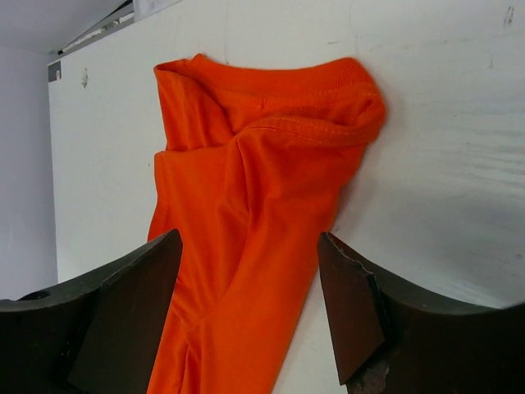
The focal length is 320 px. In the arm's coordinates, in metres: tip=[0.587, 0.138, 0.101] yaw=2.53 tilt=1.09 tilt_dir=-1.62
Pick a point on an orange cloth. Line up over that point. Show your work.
Orange cloth: pixel (265, 147)
Spot straight below the gripper: (334, 226)
Error right in the image ≈ -0.032 m
Error up in the image ≈ 0.049 m
Image right, in the arm's axes = (cos(yaw), sin(yaw)) = (cos(2.53), sin(2.53)) = (-0.819, 0.574)
Image up, in the arm's axes = (-sin(yaw), cos(yaw)) = (-0.574, -0.819)
Move = error right · image right + error up · image up = -0.032 · (-0.819, 0.574) + 0.049 · (-0.574, -0.819) = (-0.002, -0.058) m
Target = tip + move = (0.587, 0.138) + (-0.002, -0.058) = (0.585, 0.080) m
Distance to move = √((-0.002)² + (-0.058)²) = 0.058 m
Lined up before the move (within 0.02 m)? 0.058 ≥ 0.02, so no
